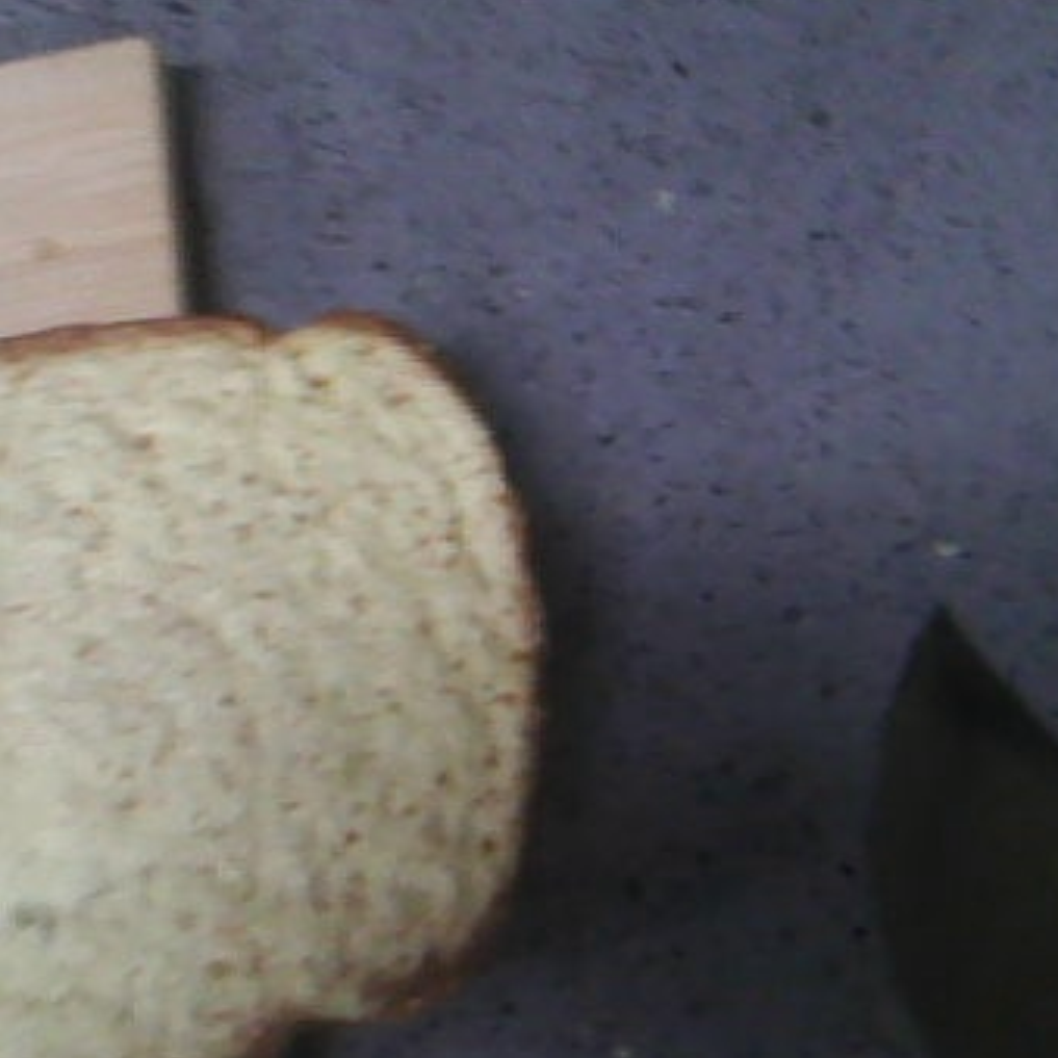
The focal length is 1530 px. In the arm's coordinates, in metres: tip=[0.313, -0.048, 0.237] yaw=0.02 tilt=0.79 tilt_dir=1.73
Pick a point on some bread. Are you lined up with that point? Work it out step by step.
Bread: at (51, 694)
Going straight down, the gripper lands at: (478, 931)
Gap right in the image ≈ -0.061 m
Gap up in the image ≈ 0.034 m
Image right, in the arm's axes = (cos(yaw), sin(yaw)) = (cos(0.02), sin(0.02)) = (1.000, 0.020)
Image up, in the arm's axes = (-sin(yaw), cos(yaw)) = (-0.020, 1.000)
Move = gap right × image right + gap up × image up = -0.061 × (1.000, 0.020) + 0.034 × (-0.020, 1.000) = (-0.062, 0.033) m
Goal = tip + move = (0.313, -0.048) + (-0.062, 0.033) = (0.251, -0.015) m
Distance to move = √((-0.062)² + 0.033²) = 0.070 m
Lined up (within 0.02 m)? 0.070 ≥ 0.02, so no
